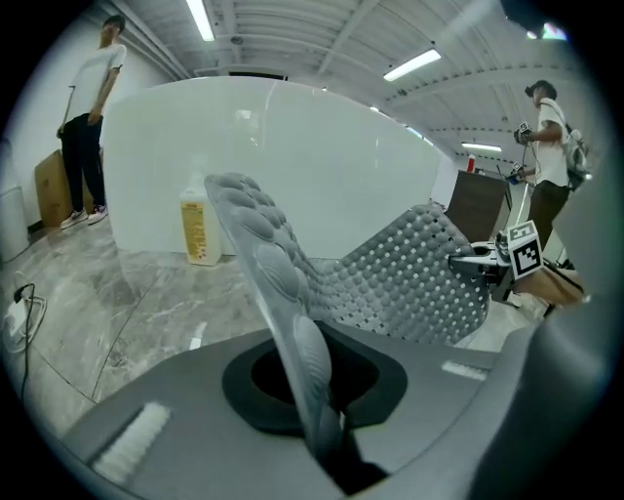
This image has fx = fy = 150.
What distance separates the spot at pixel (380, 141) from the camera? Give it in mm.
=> 406 millimeters.
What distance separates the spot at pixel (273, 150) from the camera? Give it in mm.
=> 361 millimeters.
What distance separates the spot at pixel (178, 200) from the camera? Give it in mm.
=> 345 millimeters.
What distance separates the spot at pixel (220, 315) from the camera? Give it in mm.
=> 262 millimeters.
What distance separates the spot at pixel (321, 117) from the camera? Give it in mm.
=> 343 millimeters.
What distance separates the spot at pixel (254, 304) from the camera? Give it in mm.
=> 312 millimeters.
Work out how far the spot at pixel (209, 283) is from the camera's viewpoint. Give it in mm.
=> 336 millimeters.
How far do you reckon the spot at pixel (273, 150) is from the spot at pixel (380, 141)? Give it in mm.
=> 355 millimeters.
